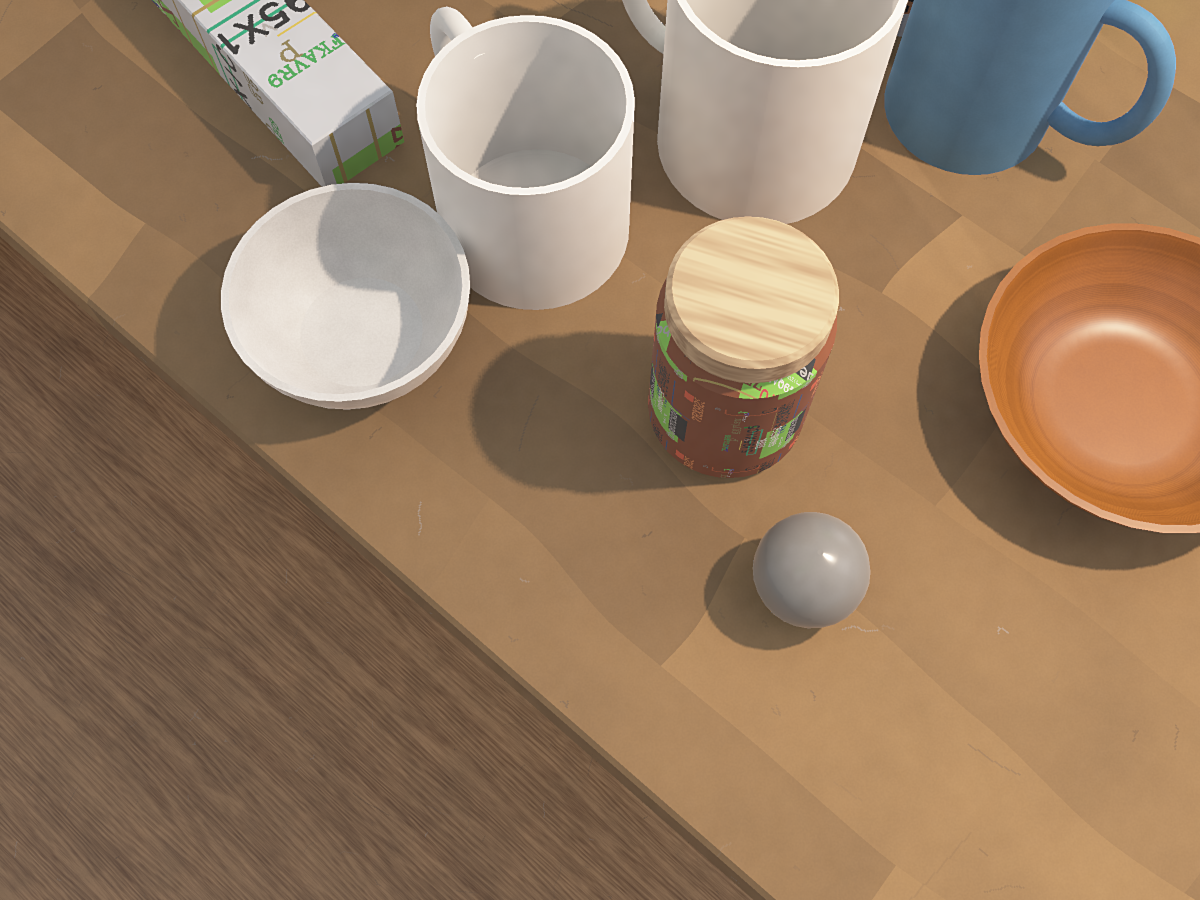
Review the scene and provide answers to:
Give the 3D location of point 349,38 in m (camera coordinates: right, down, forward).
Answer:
(-0.115, -0.190, 0.592)

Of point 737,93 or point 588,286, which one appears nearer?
point 737,93

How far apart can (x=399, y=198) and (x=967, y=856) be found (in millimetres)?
328

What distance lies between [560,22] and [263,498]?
3.214 feet

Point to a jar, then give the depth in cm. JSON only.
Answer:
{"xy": [740, 345], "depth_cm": 42.0}

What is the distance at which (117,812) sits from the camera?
4.123ft

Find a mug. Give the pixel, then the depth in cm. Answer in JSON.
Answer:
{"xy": [1011, 78], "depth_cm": 50.4}

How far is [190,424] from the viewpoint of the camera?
1.412m

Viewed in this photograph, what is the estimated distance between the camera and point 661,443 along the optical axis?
20.06 inches

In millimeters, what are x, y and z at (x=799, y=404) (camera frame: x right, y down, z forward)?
(71, -16, 457)

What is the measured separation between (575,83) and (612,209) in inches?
2.31

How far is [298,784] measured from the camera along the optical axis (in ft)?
4.157

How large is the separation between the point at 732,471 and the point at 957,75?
7.22 inches

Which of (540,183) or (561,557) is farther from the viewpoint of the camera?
(540,183)

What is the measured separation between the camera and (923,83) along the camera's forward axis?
53.3 centimetres

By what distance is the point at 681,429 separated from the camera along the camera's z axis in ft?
1.572

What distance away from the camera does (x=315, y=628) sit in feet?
4.351

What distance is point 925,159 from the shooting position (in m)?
0.566

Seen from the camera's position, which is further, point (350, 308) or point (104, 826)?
point (104, 826)
